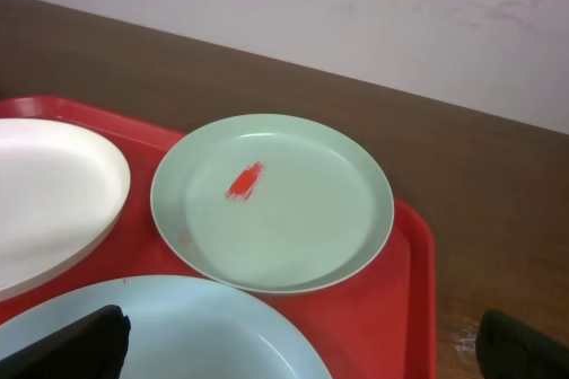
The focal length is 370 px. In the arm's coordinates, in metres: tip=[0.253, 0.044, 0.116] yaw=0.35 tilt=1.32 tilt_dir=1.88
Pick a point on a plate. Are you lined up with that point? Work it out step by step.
Plate: pixel (202, 327)
Spot straight below the gripper: below the picture
Offset right in the picture ≈ -0.039 m
Offset up in the picture ≈ 0.064 m
Picture right, in the arm's axes = (cos(yaw), sin(yaw)) = (cos(0.35), sin(0.35)) = (0.939, 0.343)
Picture up, in the arm's axes = (-sin(yaw), cos(yaw)) = (-0.343, 0.939)
Move = offset right × picture right + offset up × picture up = -0.039 × (0.939, 0.343) + 0.064 × (-0.343, 0.939) = (-0.059, 0.047) m
Target = tip + move = (0.253, 0.044) + (-0.059, 0.047) = (0.194, 0.091) m
Length of the move = √((-0.059)² + 0.047²) = 0.075 m
Lined up (within 0.02 m)? 0.075 ≥ 0.02, so no
